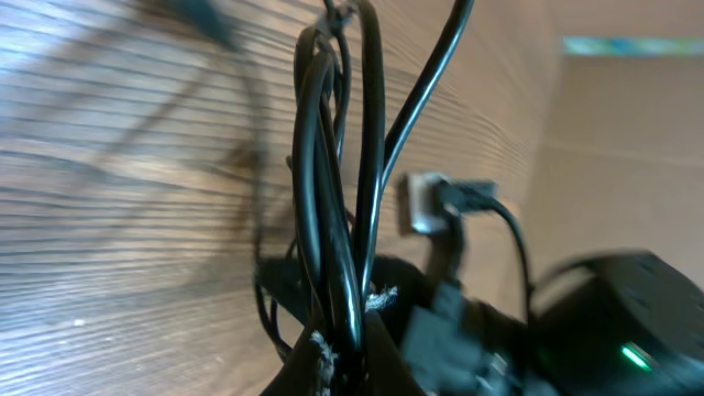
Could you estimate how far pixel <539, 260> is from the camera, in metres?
About 0.864 metres.
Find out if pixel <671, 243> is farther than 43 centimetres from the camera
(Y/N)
Y
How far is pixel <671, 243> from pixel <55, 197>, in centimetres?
They're about 97.9 centimetres apart.
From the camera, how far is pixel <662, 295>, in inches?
Somewhere near 6.3 inches.
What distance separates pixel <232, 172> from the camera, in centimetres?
21.8 centimetres or so.
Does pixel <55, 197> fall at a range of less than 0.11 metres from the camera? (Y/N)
N
